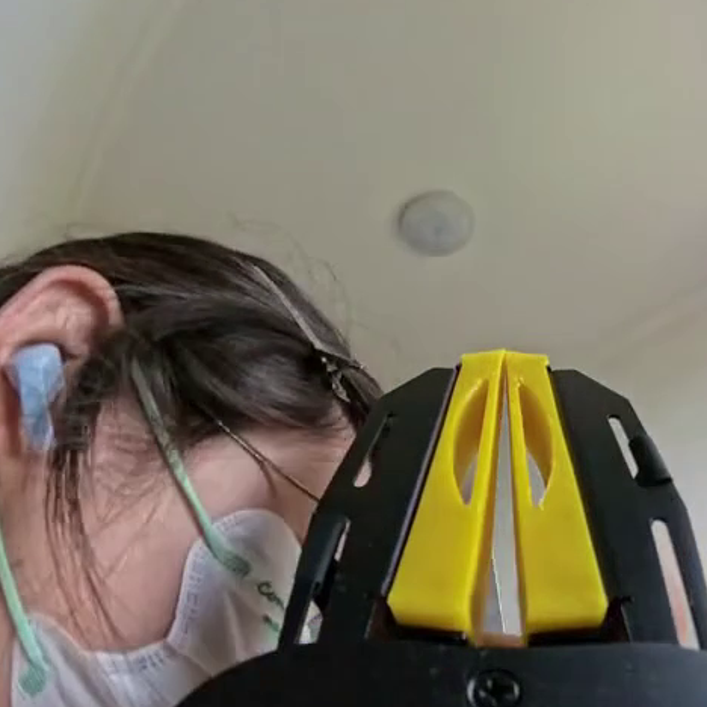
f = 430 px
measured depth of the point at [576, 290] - 159.0 inches
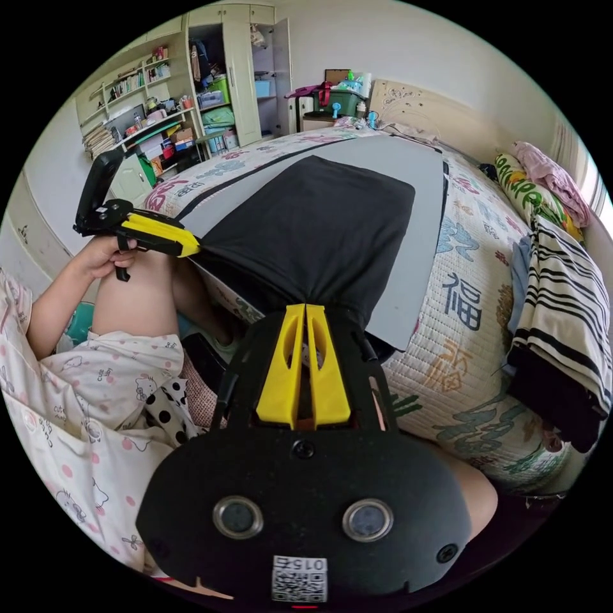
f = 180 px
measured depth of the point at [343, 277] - 12.4 inches
